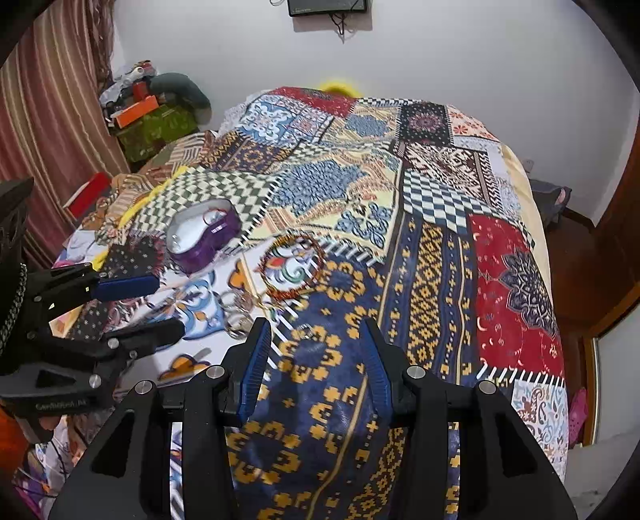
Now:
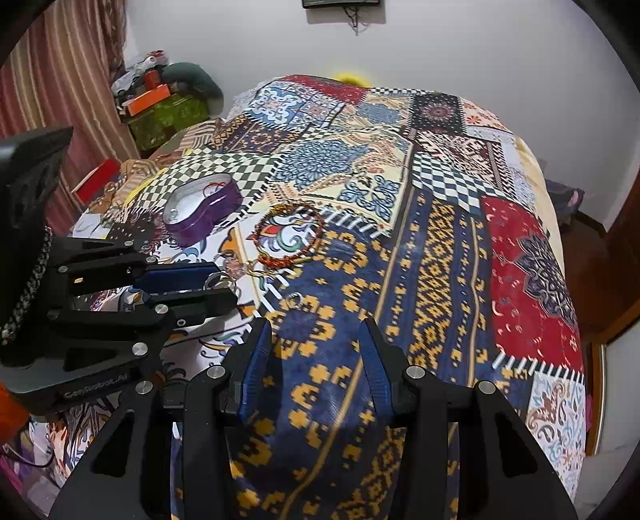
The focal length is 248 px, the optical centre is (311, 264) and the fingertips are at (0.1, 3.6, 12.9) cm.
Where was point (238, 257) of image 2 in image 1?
[248, 290]
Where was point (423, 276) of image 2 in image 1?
[415, 299]
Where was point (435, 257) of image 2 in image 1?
[425, 281]
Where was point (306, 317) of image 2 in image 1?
[316, 346]
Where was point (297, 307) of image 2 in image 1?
[308, 337]
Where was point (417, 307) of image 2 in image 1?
[410, 330]
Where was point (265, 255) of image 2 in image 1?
[272, 288]
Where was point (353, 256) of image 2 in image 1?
[352, 285]
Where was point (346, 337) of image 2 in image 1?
[351, 361]
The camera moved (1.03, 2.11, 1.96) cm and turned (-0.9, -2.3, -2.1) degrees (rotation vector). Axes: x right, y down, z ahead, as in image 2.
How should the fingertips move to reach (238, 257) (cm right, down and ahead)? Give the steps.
In image 1: (248, 290)
Lens distortion: small
Corrected for the turn = (248, 290) rotated by (0.9, 2.3, 2.1) degrees = (258, 284)
Parallax in y = 284 - 257 = 27 px
Pixels from centre = 284 - 264 = 20 px
Depth = (focal length × move down - pixels from centre × move ahead) / parallax = (248 × 2.11 - 20 × 1.96) / 27 = (523.28 - 39.2) / 27 = 484.08 / 27 = 17.9 cm
Right of the camera = (x - centre x) × depth / focal length = (238 - 311) × 17.9 / 248 = -5.3 cm
Down from the camera = (y - centre y) × depth / focal length = (257 - 264) × 17.9 / 248 = -0.5 cm
Offset = (right, down, depth) - fingertips = (-5.3, -0.5, 17.9) - (0.1, 3.6, 12.9) = (-5.4, -4.1, 5.0) cm
Is that point where the fingertips would close? no
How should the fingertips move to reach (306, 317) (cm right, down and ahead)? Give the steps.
In image 1: (316, 346)
Lens distortion: too large to triangulate
Estimated depth ≈ 13.7 cm
Right of the camera = (x - centre x) × depth / focal length = (306 - 311) × 13.7 / 248 = -0.3 cm
Down from the camera = (y - centre y) × depth / focal length = (317 - 264) × 13.7 / 248 = 2.9 cm
Offset = (right, down, depth) - fingertips = (-0.3, 2.9, 13.7) - (0.1, 3.6, 12.9) = (-0.4, -0.7, 0.8) cm
Is that point where the fingertips would close? maybe
